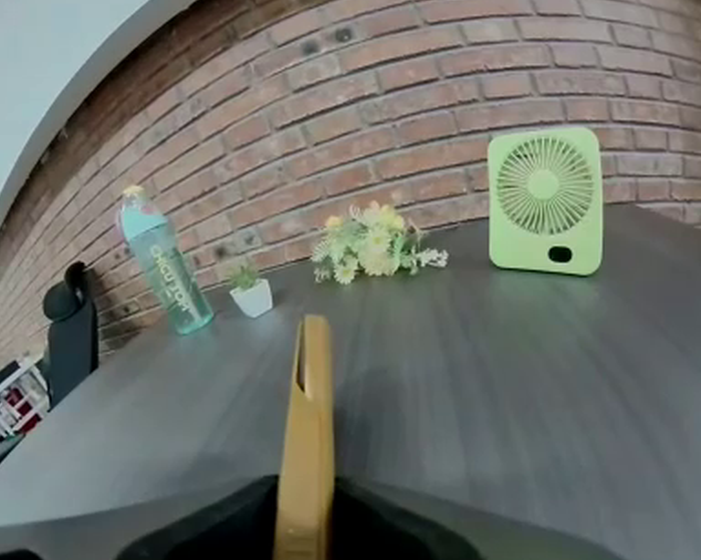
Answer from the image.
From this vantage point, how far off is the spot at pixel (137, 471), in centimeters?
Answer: 15.4
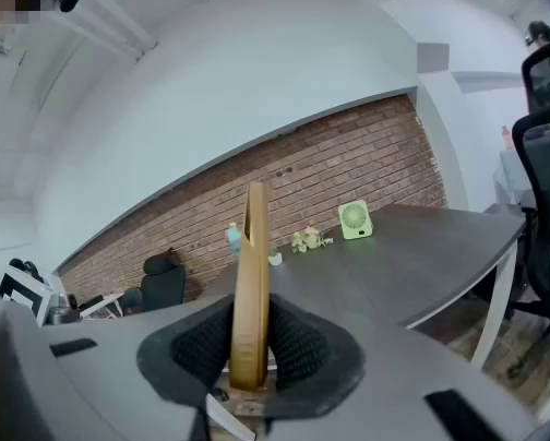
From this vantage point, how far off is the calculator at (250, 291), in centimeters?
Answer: 9.0
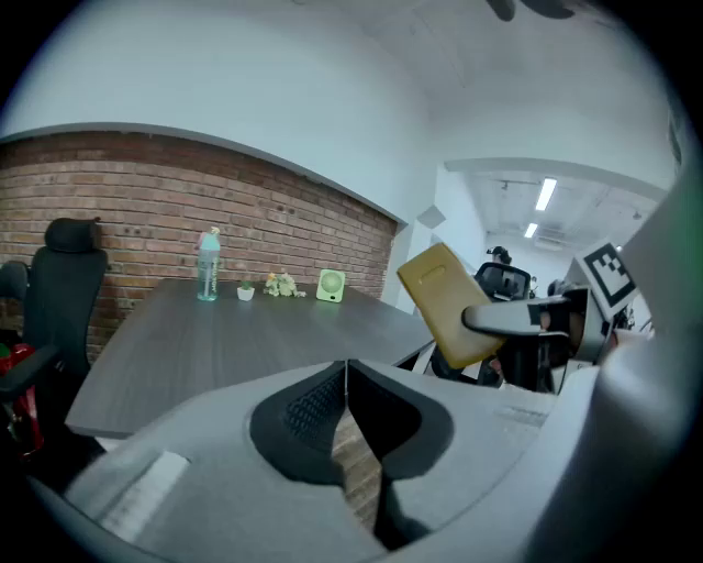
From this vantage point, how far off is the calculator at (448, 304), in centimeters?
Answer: 18.3
